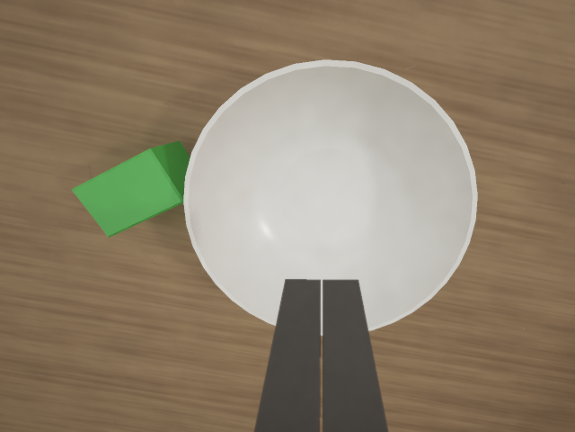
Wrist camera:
Camera-to-block at column 137, row 188 range? Use inches. Digits only.
Answer:
8.3
The bowl at column 331, row 189 and pixel column 134, row 367: which is further from the camera?
Answer:
pixel column 134, row 367
I need to know: is pixel column 1, row 387 nearer the camera than pixel column 401, row 264 is? (Y/N)
Answer:
N
Pixel column 91, row 324 is further than pixel column 115, row 153 by how much? Use inches. Digits only.
Answer:
2.9
distance from camera to pixel column 39, row 77? Use inches. Digits only.
Answer:
9.4
Checking: how far is pixel column 144, row 40 from my camera right now? Use inches. Digits only.
Answer:
8.5
